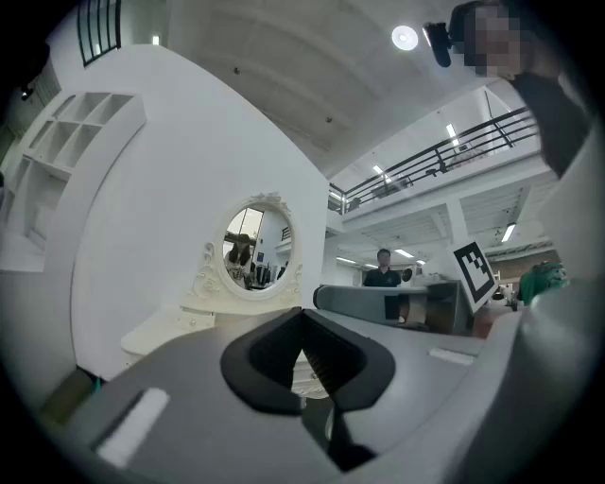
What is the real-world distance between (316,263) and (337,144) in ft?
15.99

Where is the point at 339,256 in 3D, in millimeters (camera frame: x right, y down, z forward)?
(1339, 524, 4867)

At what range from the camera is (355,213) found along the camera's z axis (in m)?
3.56

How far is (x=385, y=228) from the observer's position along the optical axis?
3289 millimetres

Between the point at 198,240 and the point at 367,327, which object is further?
the point at 198,240

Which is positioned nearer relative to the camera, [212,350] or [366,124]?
[212,350]

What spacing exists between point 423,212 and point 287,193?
2747 mm

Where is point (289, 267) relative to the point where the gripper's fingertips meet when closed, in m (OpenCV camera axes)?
(-0.089, 0.120, 0.852)

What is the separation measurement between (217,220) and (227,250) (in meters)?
0.20

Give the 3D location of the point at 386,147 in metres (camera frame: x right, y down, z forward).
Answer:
(2.686, -2.985, 3.652)

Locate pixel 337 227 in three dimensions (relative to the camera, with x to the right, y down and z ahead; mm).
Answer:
(968, -393, 3810)

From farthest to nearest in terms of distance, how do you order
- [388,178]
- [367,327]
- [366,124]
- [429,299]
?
[366,124] → [388,178] → [429,299] → [367,327]

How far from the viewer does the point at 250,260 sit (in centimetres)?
87.0

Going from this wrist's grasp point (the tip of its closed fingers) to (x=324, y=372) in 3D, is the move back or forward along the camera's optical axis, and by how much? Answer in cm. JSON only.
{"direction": "back", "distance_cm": 3.4}

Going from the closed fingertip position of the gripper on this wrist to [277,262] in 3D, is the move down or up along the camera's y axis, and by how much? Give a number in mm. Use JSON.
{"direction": "down", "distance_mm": 89}

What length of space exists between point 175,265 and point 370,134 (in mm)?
5137

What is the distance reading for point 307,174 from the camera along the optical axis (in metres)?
1.25

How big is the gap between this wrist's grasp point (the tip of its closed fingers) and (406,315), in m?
0.09

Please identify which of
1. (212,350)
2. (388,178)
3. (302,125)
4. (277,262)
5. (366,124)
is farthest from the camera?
(302,125)

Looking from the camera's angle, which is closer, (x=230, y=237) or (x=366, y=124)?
(x=230, y=237)

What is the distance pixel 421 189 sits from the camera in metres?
2.24

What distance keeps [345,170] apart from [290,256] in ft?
15.33

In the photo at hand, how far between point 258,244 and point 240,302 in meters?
0.39

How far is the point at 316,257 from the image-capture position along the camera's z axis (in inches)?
43.91

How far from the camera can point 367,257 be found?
4994 mm

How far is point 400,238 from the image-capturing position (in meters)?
3.82

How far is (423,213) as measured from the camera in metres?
2.29
